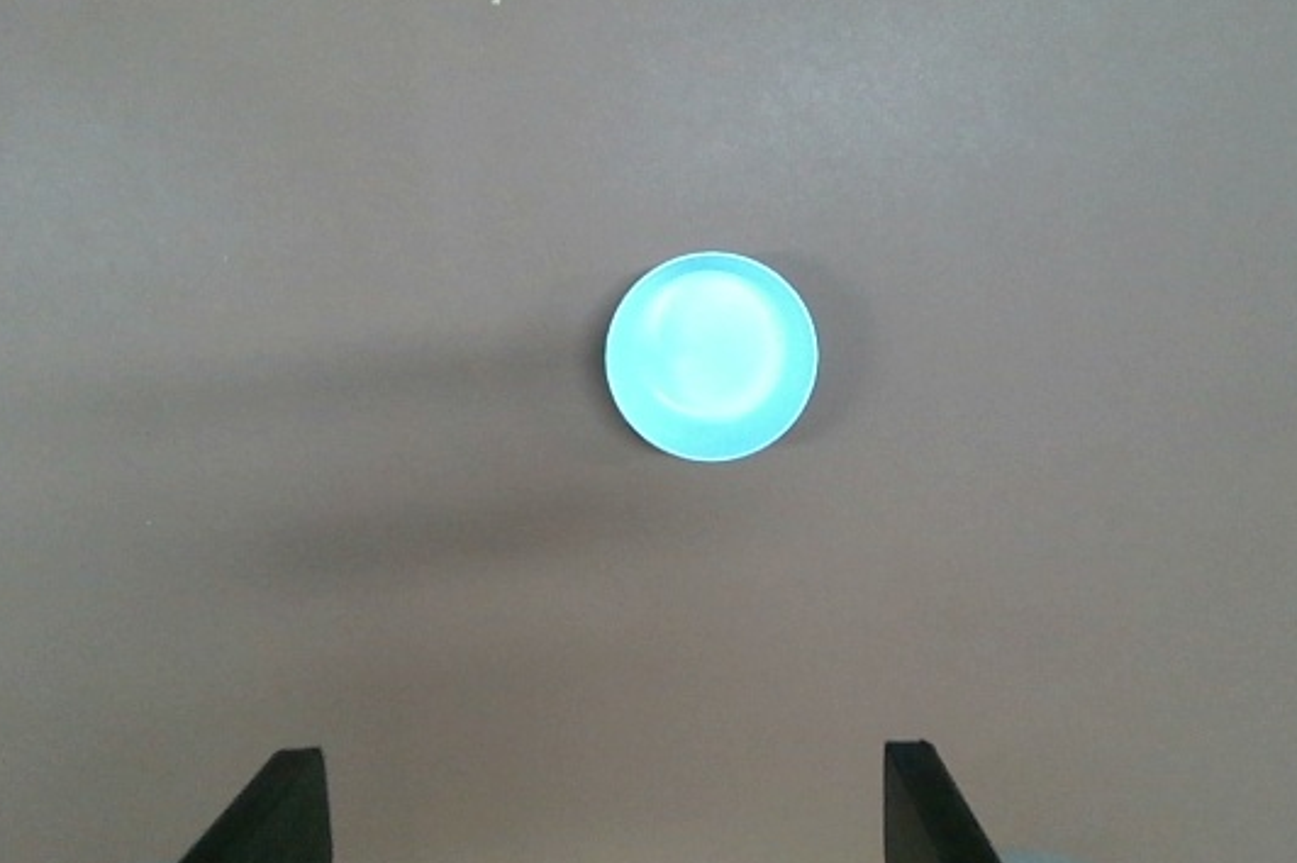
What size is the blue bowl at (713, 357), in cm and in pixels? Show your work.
Physical size ≈ 12.8 cm
Edge pixels: (603, 357), (820, 357)
Apparent size = 820 − 603 = 217 px
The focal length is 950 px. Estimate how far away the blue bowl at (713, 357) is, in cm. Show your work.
Depth = focal length × physical size / apparent size = 950 × 12.8 / 217 = 56.0 cm
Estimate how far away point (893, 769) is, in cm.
14.2
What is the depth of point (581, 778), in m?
0.64
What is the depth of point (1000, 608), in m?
0.61
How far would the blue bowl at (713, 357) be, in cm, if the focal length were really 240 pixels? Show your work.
Depth = focal length × physical size / apparent size = 240 × 12.8 / 217 = 14.2 cm
